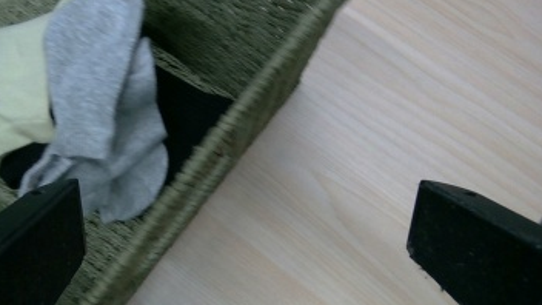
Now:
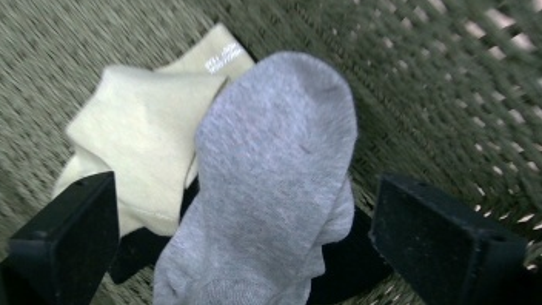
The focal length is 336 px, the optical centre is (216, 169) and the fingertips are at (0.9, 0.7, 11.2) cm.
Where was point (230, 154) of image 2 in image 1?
[64, 46]
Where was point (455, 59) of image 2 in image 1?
out of view
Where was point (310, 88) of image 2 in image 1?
out of view
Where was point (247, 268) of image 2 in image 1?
[86, 123]
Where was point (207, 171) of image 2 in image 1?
[48, 60]
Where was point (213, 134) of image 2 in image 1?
[51, 36]
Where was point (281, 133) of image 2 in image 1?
[106, 30]
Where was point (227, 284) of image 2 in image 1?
[68, 133]
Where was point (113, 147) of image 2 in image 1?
out of view
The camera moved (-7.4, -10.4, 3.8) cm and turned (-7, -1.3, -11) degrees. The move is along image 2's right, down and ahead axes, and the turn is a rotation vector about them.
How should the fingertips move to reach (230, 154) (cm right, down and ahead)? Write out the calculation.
Same point in image 1: (64, 46)
Lens distortion: small
With the camera's turn undone = (64, 46) rotated by (7, 1.3, 11) degrees = (96, -29)
Shift in y = -29 - 154 = -183 px
Pixels from centre = -29 - 169 = -198 px
Depth = (focal length * move down - pixels from centre * move ahead) / shift = (336 * (-10.4) - (-198) * 3.8) / (-183) = (-3494.4 - (-752.4)) / (-183) = -2742 / (-183) = 15.0 cm
Right of the camera = (x - centre x) * depth / focal length = (230 - 216) * 15.0 / 336 = 0.6 cm
Down from the camera = (y - centre y) * depth / focal length = (154 - 169) * 15.0 / 336 = -0.7 cm
Offset = (right, down, depth) - fingertips = (0.6, -0.7, 15.0) - (0.9, 0.7, 11.2) = (-0.3, -1.4, 3.8) cm
If I closed now, would that point be between the fingertips? no
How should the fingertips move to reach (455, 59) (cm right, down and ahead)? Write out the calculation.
Same point in image 1: out of view, so can't triangulate
Estimated depth ~ 13.3 cm
Right of the camera = (x - centre x) * depth / focal length = (455 - 216) * 13.3 / 336 = 9.5 cm
Down from the camera = (y - centre y) * depth / focal length = (59 - 169) * 13.3 / 336 = -4.4 cm
Offset = (right, down, depth) - fingertips = (9.5, -4.4, 13.3) - (0.9, 0.7, 11.2) = (8.6, -5.1, 2.1) cm
If I closed now, would that point be between the fingertips? no
